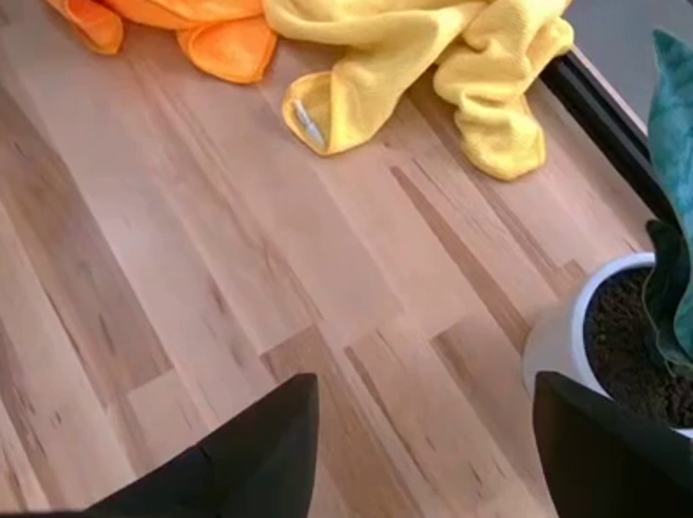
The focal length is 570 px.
If I flick the yellow towel at pixel (491, 30) sideways toward whichever left-or-right border of the image is farthest, does it go right or left?
Answer:
Left
If you guide a person facing the camera toward the orange towel at pixel (212, 11) by clock directions, with 12 straight ahead, is it closer to 3 o'clock or 9 o'clock?
Answer:
3 o'clock
